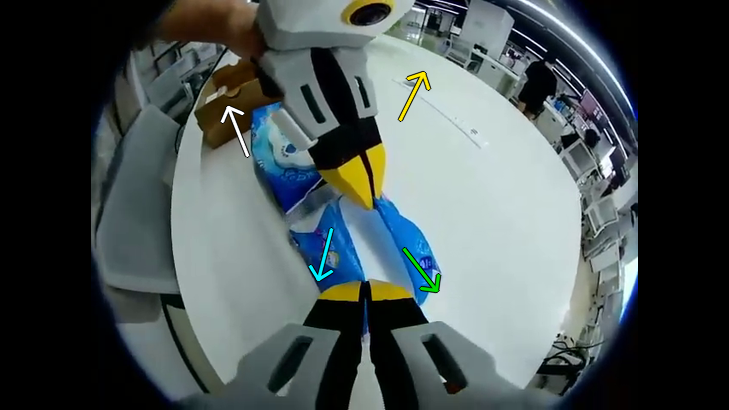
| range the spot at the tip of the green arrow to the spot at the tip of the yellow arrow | 24 inches |
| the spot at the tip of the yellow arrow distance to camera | 18 inches |
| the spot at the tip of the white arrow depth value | 8 inches |
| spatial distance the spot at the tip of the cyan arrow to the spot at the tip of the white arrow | 11 inches |
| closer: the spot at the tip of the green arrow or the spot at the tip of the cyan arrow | the spot at the tip of the cyan arrow |
